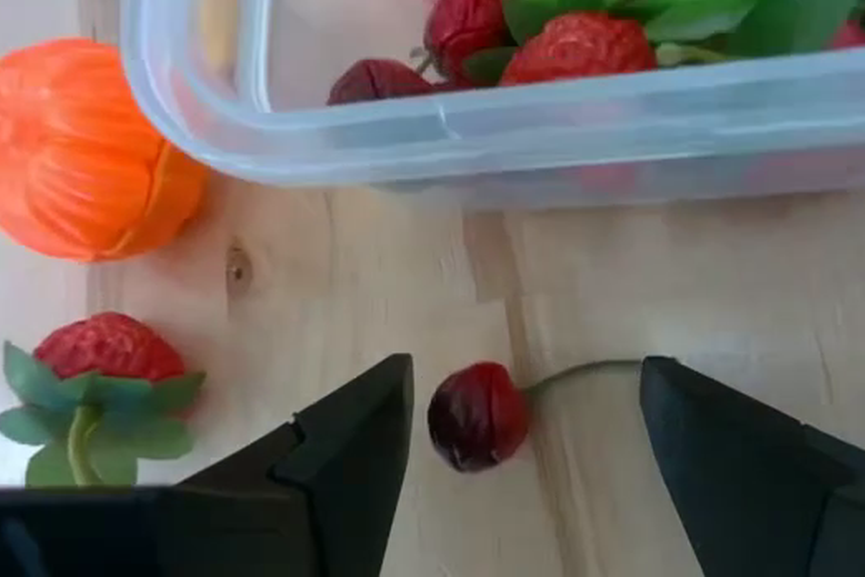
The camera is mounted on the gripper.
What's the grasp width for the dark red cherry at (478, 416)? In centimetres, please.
2.1 centimetres.
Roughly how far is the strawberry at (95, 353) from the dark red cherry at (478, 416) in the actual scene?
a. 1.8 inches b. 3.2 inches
b
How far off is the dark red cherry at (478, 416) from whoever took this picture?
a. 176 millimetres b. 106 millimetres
b
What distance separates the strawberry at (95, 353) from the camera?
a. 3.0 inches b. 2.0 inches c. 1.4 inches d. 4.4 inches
d
